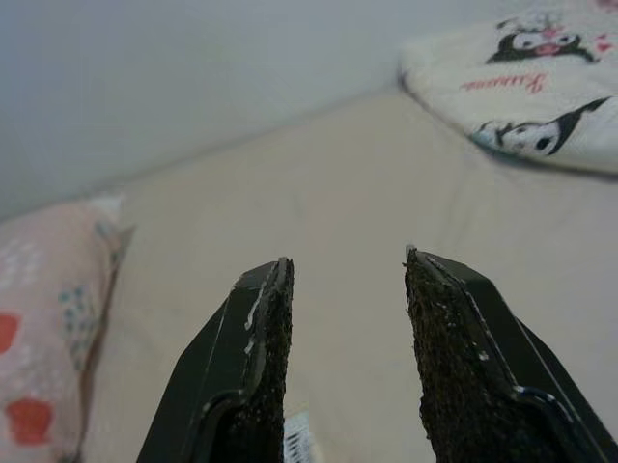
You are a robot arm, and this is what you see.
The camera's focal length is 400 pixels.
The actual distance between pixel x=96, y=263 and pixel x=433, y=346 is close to 0.60m.
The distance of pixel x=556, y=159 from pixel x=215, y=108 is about 0.66m.
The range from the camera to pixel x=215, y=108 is 0.87m.
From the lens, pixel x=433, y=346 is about 0.09m away.
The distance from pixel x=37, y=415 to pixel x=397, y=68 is 0.91m.
